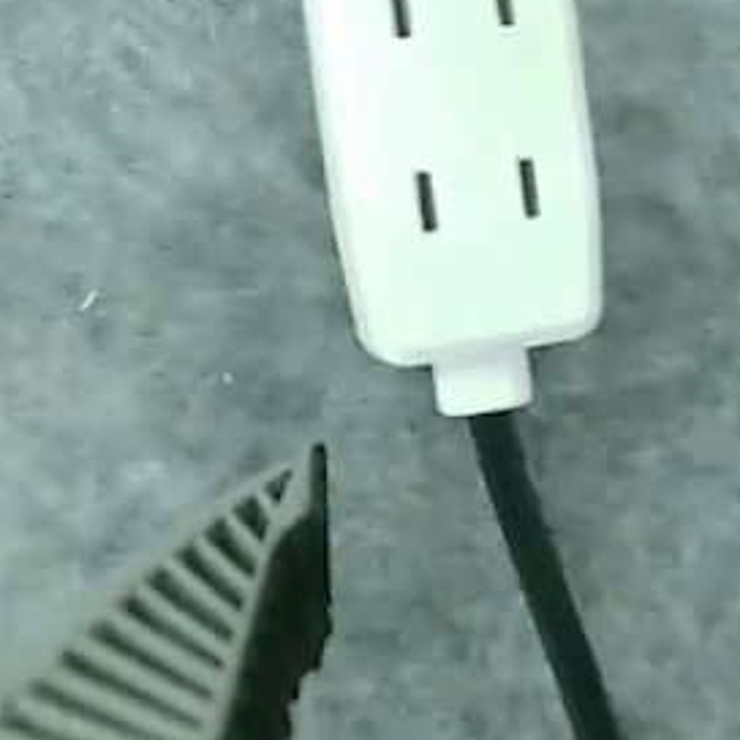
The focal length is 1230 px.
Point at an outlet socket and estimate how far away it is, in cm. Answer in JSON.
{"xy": [452, 140], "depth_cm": 14.0}
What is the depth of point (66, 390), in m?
0.151
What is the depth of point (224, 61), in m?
0.156
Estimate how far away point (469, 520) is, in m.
0.160
